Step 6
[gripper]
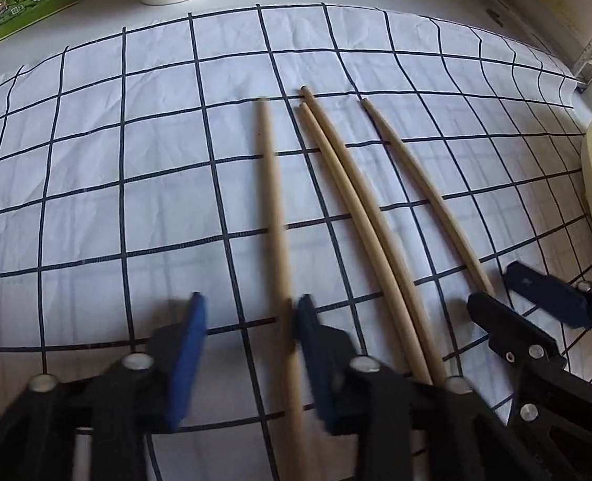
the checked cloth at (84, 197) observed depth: 0.13 meters.
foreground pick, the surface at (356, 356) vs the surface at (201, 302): The surface at (356, 356).
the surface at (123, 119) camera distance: 0.15 meters.
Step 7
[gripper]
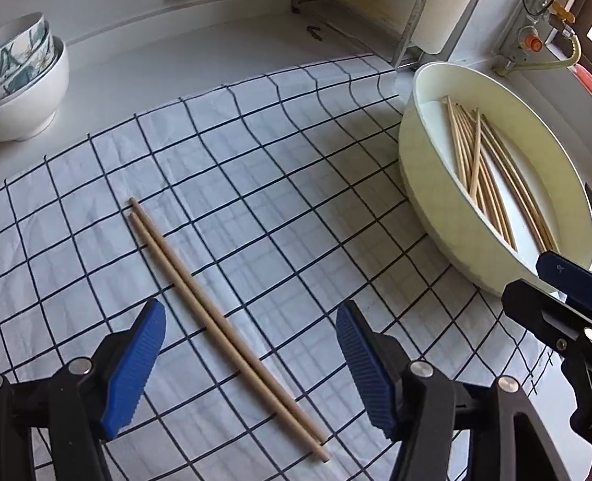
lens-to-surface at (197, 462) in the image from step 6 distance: 0.10 meters.
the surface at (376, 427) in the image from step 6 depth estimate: 0.06 meters.
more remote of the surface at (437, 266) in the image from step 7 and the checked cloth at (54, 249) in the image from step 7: The surface at (437, 266) in the image from step 7.
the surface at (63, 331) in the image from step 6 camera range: 0.11 meters.
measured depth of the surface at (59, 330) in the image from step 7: 0.18 meters.
